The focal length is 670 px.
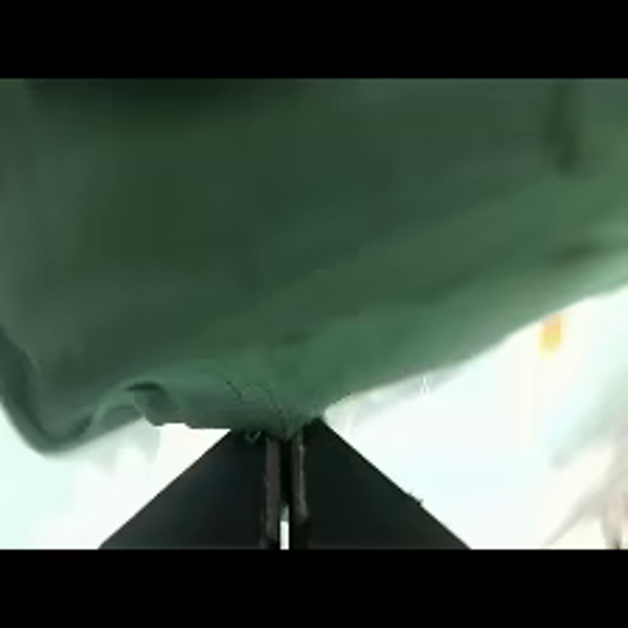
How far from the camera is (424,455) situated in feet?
1.330

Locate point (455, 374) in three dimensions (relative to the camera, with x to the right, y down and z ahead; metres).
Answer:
(0.096, 0.029, 0.399)

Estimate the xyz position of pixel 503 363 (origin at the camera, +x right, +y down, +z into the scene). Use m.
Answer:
(0.134, 0.024, 0.430)

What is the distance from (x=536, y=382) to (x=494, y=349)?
2.75 inches

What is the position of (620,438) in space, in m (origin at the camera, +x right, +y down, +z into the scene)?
(0.290, 0.101, 0.595)

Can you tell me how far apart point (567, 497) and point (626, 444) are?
0.312ft

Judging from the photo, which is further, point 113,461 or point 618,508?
point 618,508

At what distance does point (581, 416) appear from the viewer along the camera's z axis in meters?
0.530

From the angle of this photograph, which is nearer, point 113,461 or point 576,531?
point 113,461

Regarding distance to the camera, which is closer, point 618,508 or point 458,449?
point 458,449

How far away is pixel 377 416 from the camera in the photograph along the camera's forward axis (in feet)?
1.190

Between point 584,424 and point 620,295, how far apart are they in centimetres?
10.6

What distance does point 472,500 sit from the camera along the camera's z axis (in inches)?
18.07

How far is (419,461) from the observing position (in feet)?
1.323

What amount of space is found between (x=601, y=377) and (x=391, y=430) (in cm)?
24.7

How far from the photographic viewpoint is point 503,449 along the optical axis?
465 mm

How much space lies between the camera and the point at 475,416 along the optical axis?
0.427 meters

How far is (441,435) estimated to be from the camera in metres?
0.410

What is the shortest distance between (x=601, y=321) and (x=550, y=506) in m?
0.155

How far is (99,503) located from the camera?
0.267 metres

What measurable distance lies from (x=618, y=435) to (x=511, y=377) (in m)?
0.212

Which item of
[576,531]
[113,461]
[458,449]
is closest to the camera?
[113,461]

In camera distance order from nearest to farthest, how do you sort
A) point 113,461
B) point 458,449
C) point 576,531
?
point 113,461 → point 458,449 → point 576,531
